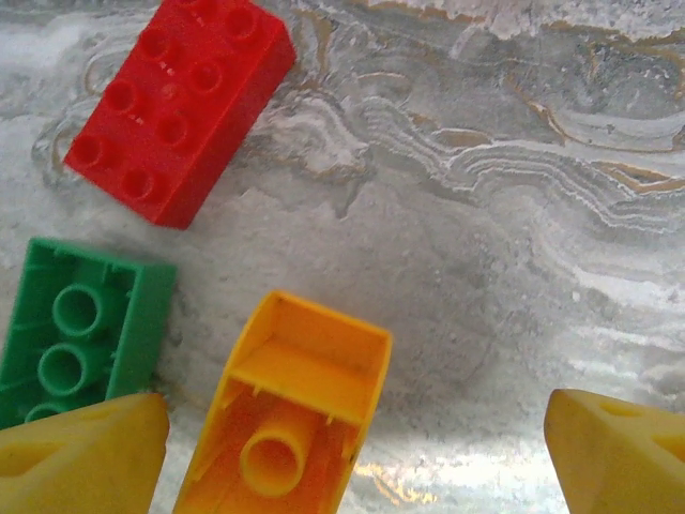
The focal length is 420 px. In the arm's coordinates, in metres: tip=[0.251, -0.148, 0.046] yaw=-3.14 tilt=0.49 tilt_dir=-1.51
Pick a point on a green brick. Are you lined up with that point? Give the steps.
Green brick: pixel (80, 332)
Spot straight below the gripper: (353, 415)
Offset right in the picture ≈ -0.071 m
Offset up in the picture ≈ 0.016 m
Picture right, in the arm's axes = (cos(yaw), sin(yaw)) = (cos(-3.14), sin(-3.14)) = (-1.000, -0.002)
Picture up, in the arm's axes = (-sin(yaw), cos(yaw)) = (0.002, -1.000)
Move = offset right × picture right + offset up × picture up = -0.071 × (-1.000, -0.002) + 0.016 × (0.002, -1.000) = (0.071, -0.016) m
Goal = tip + move = (0.251, -0.148) + (0.071, -0.016) = (0.322, -0.164) m
Distance to move = √(0.071² + (-0.016)²) = 0.073 m
Lined up (within 0.02 m)? 0.073 ≥ 0.02, so no
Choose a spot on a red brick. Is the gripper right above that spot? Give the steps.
Red brick: pixel (177, 102)
Spot straight below the gripper: (353, 415)
Offset right in the picture ≈ -0.047 m
Offset up in the picture ≈ 0.076 m
Picture right, in the arm's axes = (cos(yaw), sin(yaw)) = (cos(-3.14), sin(-3.14)) = (-1.000, -0.002)
Picture up, in the arm's axes = (-sin(yaw), cos(yaw)) = (0.002, -1.000)
Move = offset right × picture right + offset up × picture up = -0.047 × (-1.000, -0.002) + 0.076 × (0.002, -1.000) = (0.047, -0.076) m
Goal = tip + move = (0.251, -0.148) + (0.047, -0.076) = (0.298, -0.224) m
Distance to move = √(0.047² + (-0.076)²) = 0.089 m
Lined up (within 0.02 m)? 0.089 ≥ 0.02, so no
